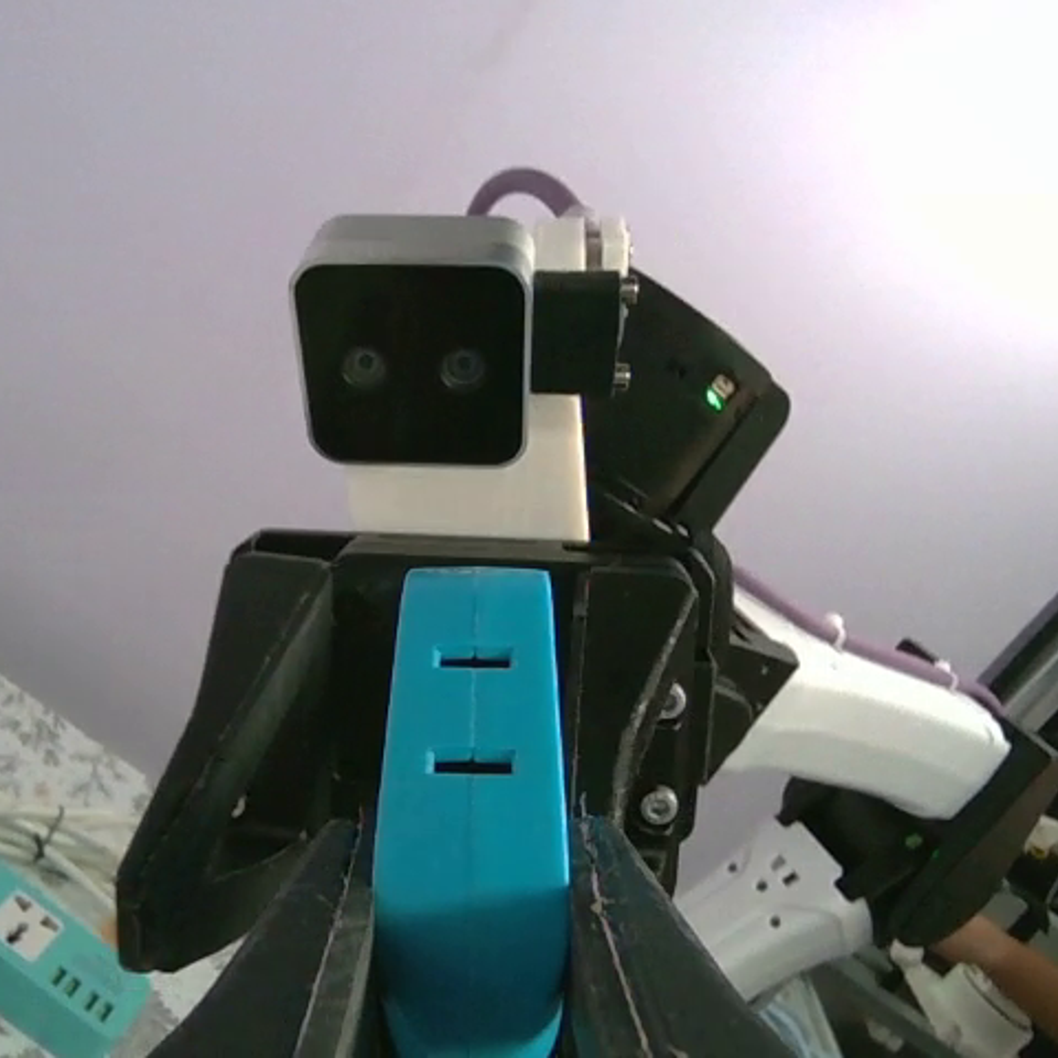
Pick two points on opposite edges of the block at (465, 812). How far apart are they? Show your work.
Actual size ≈ 1.6 cm
Opposite edges: (378, 812), (567, 812)
Size in pixels = 567 - 378 = 189 px
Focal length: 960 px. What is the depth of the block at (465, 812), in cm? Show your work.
Distance from the camera = focal length × actual size / size in pixels = 960 × 1.6 / 189 = 8.1 cm
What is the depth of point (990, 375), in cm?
68.1
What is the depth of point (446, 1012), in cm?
7.5
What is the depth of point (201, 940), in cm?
13.9
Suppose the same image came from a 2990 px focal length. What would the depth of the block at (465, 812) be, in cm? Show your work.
Distance from the camera = focal length × actual size / size in pixels = 2990 × 1.6 / 189 = 25.3 cm
